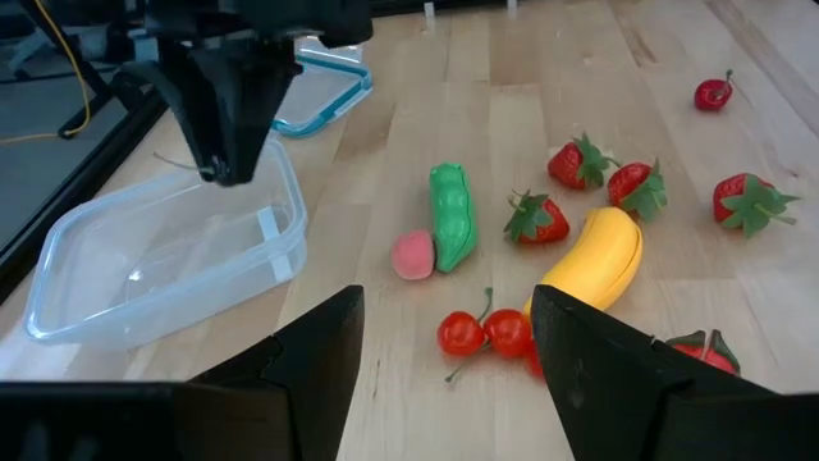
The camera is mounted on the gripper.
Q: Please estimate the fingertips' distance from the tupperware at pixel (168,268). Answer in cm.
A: 29.0
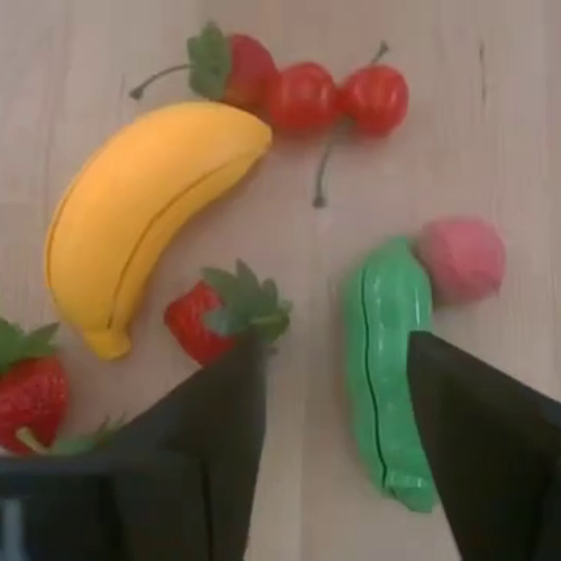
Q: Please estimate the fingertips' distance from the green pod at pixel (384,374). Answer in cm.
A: 6.0
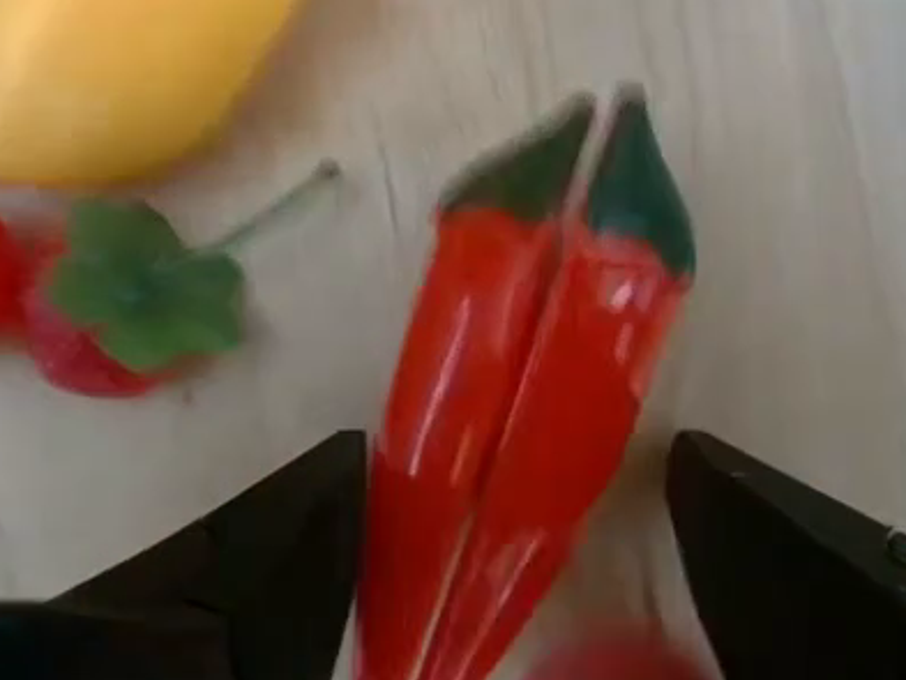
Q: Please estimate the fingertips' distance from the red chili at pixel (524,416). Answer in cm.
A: 3.0
